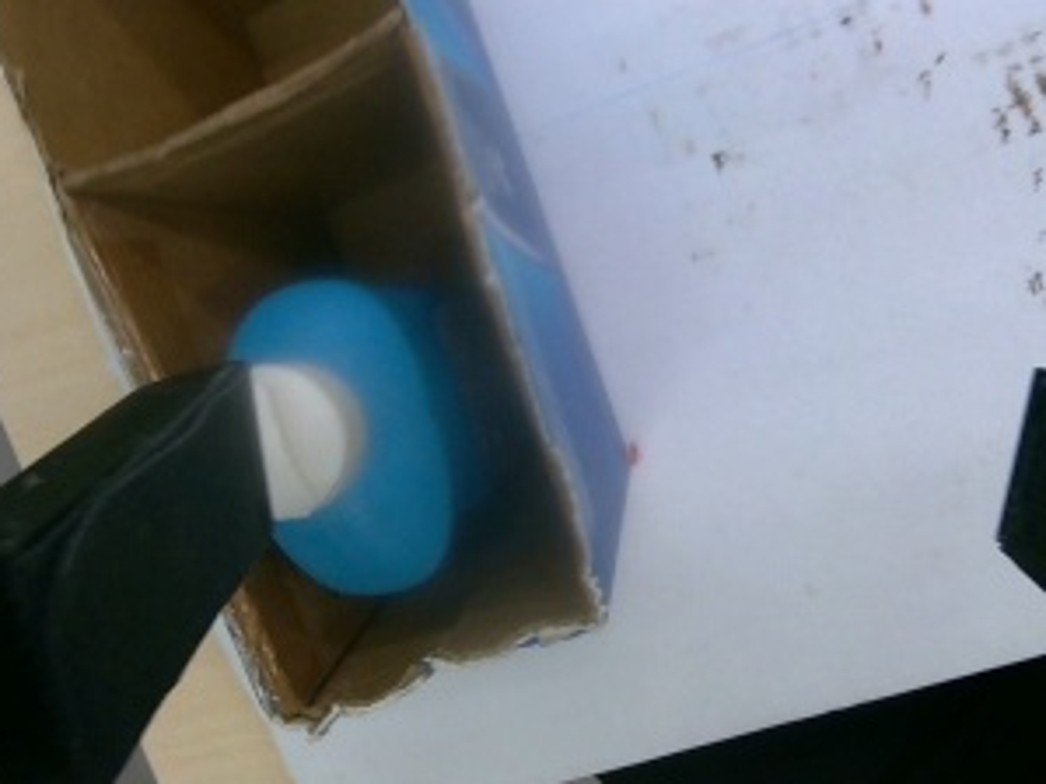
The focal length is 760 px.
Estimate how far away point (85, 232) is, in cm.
18.5
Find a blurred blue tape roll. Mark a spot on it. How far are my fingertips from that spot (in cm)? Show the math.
Where the fingertips would meet: at (621, 415), depth ~ 11.4 cm
Blurred blue tape roll: at (393, 470), depth ~ 17.8 cm
Ahead = object depth - fingertip depth = 17.8 - 11.4 = 6.4 cm
Right of the fingertips ~ -4.8 cm
Down from the fingertips ~ 1.7 cm
Straight-line distance = sqrt(ahead**2 + right**2 + down**2) = sqrt(6.4**2 + (-4.8)**2 + 1.7**2) = 8.2 cm
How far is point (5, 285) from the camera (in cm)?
38.7
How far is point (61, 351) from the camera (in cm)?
38.8
